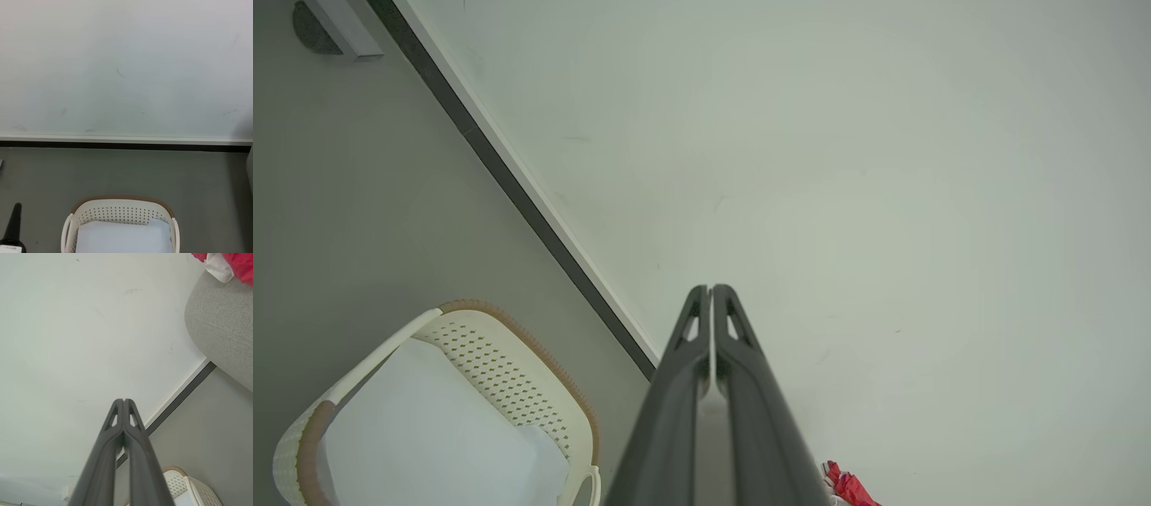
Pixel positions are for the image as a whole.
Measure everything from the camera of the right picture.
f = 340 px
How far is the point at [1020, 203] away from the wall near [883, 176], in m? Return JSON.
Answer:
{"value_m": 0.232}
The point at [872, 462] and the point at [904, 137]: distance, in m? Return JSON.
Answer:
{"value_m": 0.873}
How much more remote from the camera is the point at [872, 462] than the point at [799, 130], in m? Return JSON.
Answer:
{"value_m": 0.404}
What depth would a depth sensor at the camera report for the wall near [883, 176], in m? Return JSON.
Answer:
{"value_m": 0.561}
I want to know how far the point at [883, 146] is from the point at [799, 130]. I need it in m. Return JSON.
Answer:
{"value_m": 0.135}
The point at [883, 146] or the point at [761, 229]: which one is farther away from the camera? Return JSON.
Answer:
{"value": "point at [761, 229]"}
